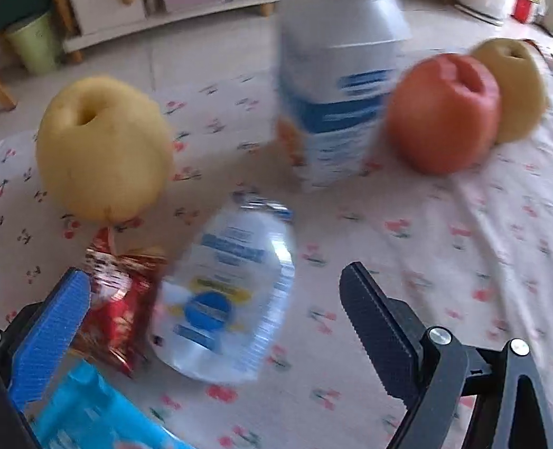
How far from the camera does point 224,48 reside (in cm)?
97.5

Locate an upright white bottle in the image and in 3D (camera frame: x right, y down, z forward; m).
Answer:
(340, 61), at (0.028, -0.062, 0.114)

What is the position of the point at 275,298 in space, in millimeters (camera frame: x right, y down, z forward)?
(1, 35, 150)

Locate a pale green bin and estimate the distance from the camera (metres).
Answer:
(37,43), 0.808 metres

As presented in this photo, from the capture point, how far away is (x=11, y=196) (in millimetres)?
181

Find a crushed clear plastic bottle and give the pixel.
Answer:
[224, 305]

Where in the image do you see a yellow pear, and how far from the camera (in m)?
(103,145), 0.130 m

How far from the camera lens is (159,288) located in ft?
0.489

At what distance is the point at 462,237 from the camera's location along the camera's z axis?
0.180 metres

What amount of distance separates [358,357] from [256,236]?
8.0cm

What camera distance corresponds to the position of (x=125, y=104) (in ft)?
0.441

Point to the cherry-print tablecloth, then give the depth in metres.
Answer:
[457, 257], 0.174 metres

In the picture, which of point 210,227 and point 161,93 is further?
point 161,93

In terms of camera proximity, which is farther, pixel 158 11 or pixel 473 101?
pixel 158 11

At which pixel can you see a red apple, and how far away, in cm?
[443, 114], 15.7 cm

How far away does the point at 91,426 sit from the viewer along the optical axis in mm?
103

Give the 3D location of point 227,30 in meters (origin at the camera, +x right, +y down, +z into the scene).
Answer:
(-0.157, -0.711, 1.030)

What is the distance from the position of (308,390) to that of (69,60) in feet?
4.410

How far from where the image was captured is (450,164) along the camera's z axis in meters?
0.183

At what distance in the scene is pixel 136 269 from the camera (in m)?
0.144

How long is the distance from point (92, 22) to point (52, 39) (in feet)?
0.692

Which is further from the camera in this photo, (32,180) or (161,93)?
(161,93)

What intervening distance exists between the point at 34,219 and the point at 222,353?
15.6 cm
